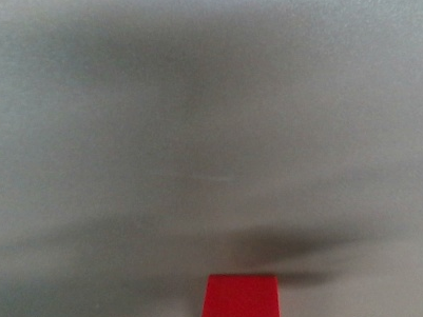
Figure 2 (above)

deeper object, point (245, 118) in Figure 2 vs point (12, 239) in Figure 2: Point (12, 239) in Figure 2
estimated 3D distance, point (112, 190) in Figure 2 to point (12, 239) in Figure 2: 58mm
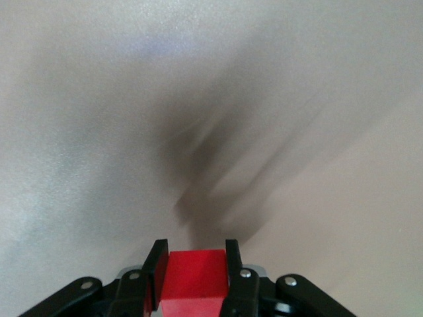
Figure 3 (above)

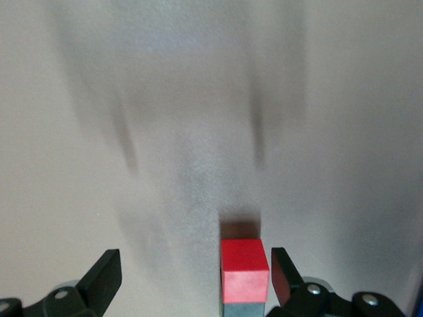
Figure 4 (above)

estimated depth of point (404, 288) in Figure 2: 196mm
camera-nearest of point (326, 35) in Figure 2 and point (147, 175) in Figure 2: Point (326, 35) in Figure 2
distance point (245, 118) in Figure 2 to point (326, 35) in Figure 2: 47mm
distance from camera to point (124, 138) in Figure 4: 182mm
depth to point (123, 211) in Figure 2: 196mm
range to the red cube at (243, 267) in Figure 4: 188mm
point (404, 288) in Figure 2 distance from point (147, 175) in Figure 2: 141mm
